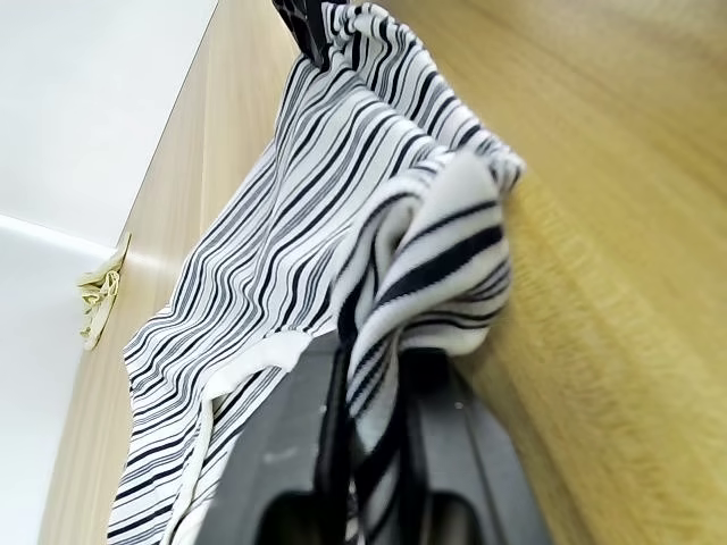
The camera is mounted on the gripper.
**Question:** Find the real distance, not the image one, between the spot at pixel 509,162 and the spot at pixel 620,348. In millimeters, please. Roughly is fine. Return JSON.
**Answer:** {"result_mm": 56}

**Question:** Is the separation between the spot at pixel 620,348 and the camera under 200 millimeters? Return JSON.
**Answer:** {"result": true}

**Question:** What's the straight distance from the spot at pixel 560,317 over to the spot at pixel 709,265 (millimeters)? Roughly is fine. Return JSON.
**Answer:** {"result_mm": 28}

